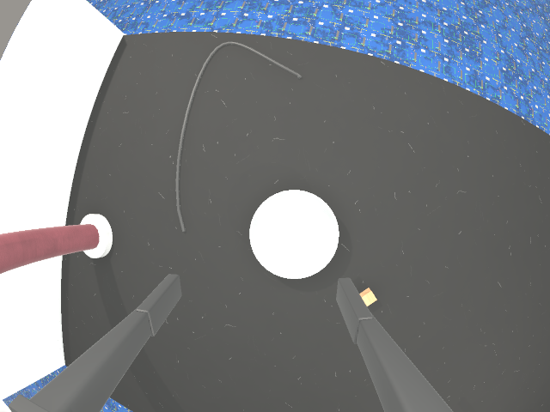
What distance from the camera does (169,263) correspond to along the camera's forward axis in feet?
1.436

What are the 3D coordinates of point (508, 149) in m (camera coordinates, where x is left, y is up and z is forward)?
(-0.439, 0.106, 0.358)

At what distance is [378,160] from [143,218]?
41.6cm

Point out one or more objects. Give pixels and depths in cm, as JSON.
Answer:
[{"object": "block", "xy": [368, 296], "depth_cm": 37.4}, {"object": "bowl", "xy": [294, 234], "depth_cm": 40.6}]

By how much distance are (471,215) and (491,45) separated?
176.0 centimetres

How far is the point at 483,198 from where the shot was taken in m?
0.366

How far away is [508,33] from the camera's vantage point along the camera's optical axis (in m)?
1.116

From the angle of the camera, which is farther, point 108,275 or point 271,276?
point 108,275

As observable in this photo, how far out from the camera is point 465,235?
370 mm

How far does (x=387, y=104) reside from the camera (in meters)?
0.393

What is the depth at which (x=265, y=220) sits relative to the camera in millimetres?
404

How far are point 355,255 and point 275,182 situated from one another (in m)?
0.169

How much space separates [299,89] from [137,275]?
0.445 m

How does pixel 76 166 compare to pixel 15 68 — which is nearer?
pixel 15 68

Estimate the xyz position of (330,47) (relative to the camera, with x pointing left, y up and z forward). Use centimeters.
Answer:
(-9.8, 28.0, 40.7)

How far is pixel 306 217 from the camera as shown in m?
0.404

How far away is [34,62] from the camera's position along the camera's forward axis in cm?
29.2
